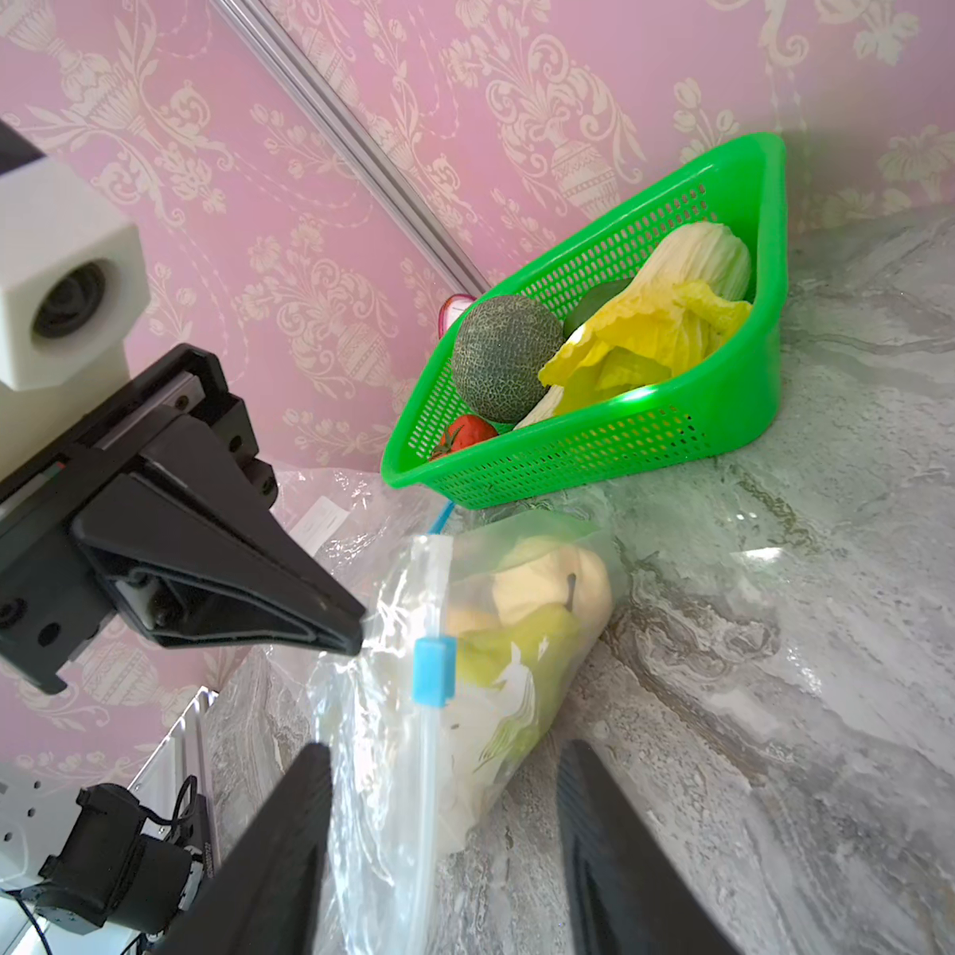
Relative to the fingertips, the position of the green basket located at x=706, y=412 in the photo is higher.
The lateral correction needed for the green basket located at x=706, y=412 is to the right.
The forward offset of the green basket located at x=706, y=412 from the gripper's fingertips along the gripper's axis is 0.256 m.
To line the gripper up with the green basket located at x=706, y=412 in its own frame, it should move 0.165 m right and 0.033 m down.
